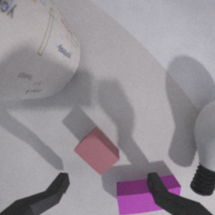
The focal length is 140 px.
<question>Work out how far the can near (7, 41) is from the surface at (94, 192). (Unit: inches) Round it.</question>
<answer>approximately 6 inches</answer>
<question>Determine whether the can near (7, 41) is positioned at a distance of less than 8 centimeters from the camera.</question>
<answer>yes</answer>
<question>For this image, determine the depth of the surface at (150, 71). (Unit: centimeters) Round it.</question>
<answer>approximately 12 centimeters</answer>
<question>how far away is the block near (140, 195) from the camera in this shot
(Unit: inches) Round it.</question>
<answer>approximately 4 inches</answer>
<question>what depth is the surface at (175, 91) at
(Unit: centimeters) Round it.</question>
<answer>approximately 12 centimeters</answer>
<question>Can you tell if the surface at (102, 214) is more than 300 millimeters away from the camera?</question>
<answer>no</answer>
